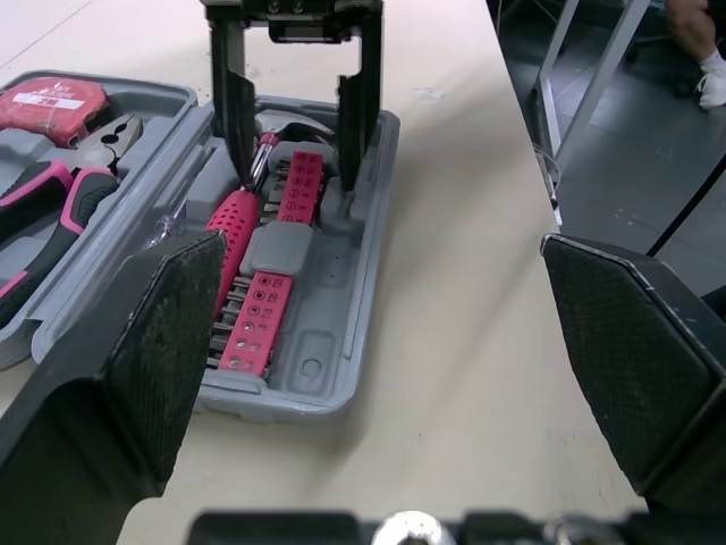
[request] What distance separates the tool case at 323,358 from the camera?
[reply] The camera is 17.4 cm from the tool case at 323,358.
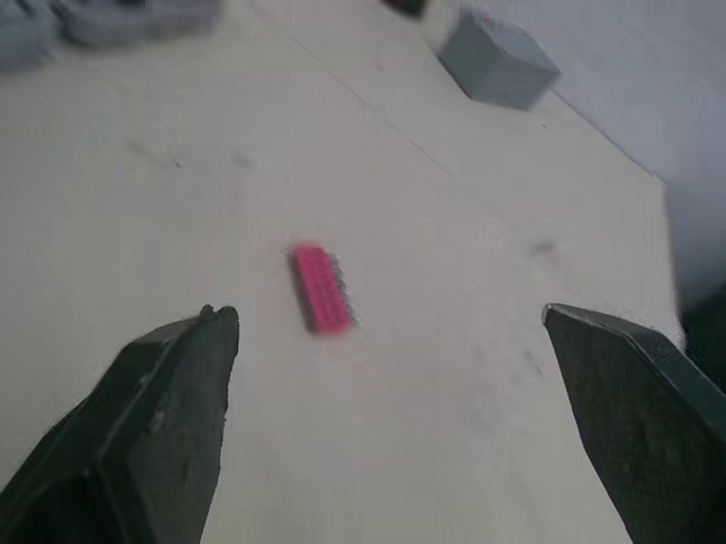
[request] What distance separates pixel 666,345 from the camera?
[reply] The camera is 7.0 cm from pixel 666,345.
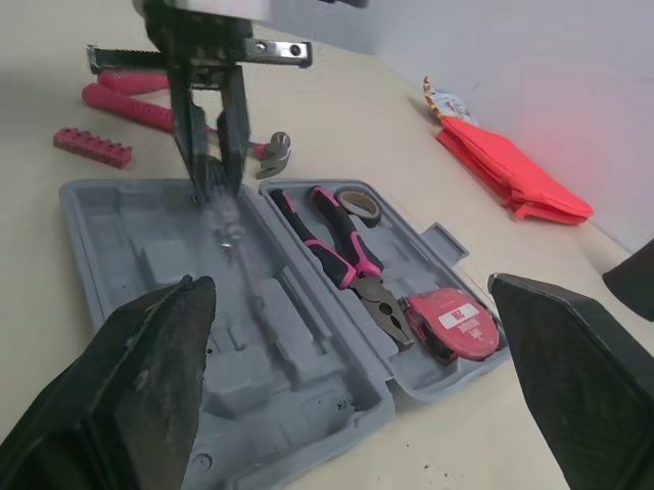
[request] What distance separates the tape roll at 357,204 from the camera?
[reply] The camera is 34.6 cm from the tape roll at 357,204.
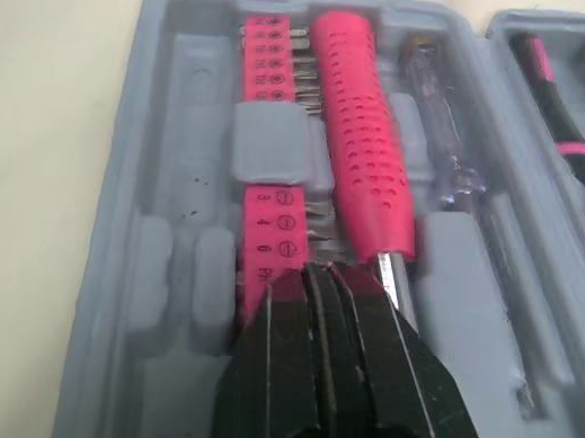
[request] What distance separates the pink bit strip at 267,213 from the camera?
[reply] The camera is 11.4 cm from the pink bit strip at 267,213.
